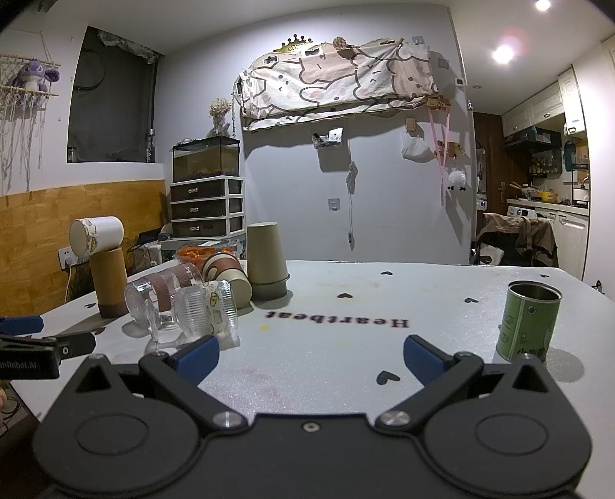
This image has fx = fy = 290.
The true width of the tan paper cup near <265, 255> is 0.063 m.
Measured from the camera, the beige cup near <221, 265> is 0.473 m away.
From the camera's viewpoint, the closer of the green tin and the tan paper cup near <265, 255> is the green tin.
